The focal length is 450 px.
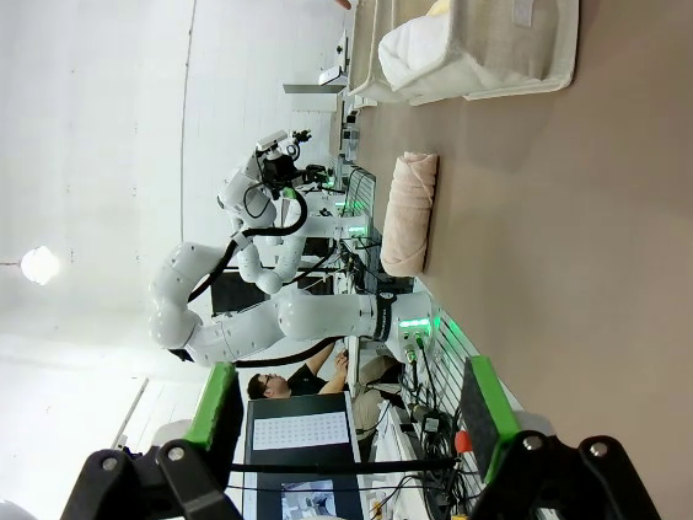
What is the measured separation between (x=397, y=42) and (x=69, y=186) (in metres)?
4.976

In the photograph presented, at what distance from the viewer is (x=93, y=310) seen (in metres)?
4.702

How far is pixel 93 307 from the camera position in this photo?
4.697 meters

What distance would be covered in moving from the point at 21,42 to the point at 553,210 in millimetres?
5690

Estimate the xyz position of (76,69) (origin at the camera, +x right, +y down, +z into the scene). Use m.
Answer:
(-3.012, -2.123, 4.026)

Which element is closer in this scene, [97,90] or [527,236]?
[527,236]

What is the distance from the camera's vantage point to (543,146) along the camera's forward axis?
0.410 m

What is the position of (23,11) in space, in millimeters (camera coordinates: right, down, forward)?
(-3748, -2875, 3603)

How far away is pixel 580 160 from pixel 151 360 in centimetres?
448.2

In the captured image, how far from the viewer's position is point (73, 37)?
391.3 centimetres

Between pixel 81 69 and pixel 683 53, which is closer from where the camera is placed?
pixel 683 53

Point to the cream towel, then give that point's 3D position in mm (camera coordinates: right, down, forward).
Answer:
[408, 212], at (103, -80, 735)

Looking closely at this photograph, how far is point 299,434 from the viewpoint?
4.504 feet

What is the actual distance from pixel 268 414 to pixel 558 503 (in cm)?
146.7

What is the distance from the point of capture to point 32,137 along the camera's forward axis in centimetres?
402.3

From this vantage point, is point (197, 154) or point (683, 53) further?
point (197, 154)

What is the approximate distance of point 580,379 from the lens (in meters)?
0.334

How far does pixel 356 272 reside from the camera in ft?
8.658

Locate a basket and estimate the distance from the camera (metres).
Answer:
[490,36], 0.336 metres
